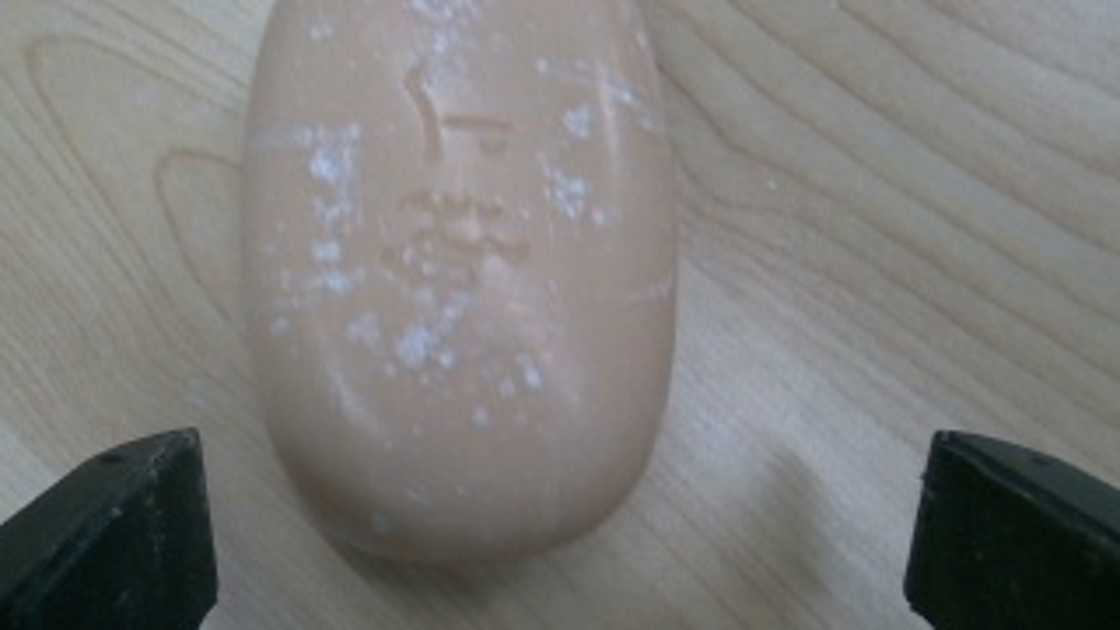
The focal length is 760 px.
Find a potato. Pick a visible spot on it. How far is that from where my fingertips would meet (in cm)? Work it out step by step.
Where the fingertips would meet: at (559, 463), depth ≈ 11.2 cm
Potato: at (460, 264), depth ≈ 9.0 cm
Ahead = object depth - fingertip depth = 9.0 - 11.2 = -2.2 cm
Right of the fingertips ≈ -1.3 cm
Down from the fingertips ≈ -2.5 cm
Total distance = √(ahead² + right² + down²) = √((-2.2)² + (-1.3)² + (-2.5)²) = 3.6 cm
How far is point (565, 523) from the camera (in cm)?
9.5
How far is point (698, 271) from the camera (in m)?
0.12
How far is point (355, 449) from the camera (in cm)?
9.1
